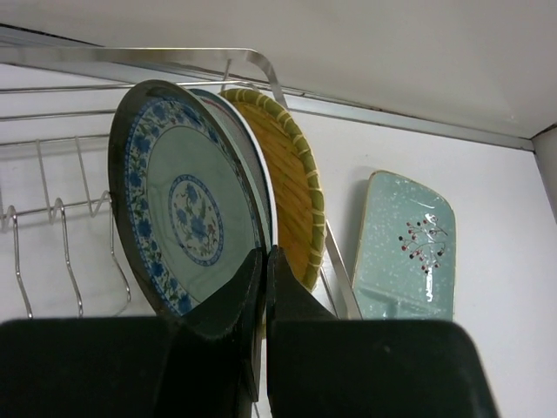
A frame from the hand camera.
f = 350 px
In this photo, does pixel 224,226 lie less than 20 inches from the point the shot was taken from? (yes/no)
Yes.
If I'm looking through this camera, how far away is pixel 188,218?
About 7.9 inches.
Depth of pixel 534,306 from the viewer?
About 18.9 inches.
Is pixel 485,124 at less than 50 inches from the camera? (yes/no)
Yes.
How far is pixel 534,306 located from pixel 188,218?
About 20.3 inches.
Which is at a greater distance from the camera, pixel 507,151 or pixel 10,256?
Pixel 507,151.
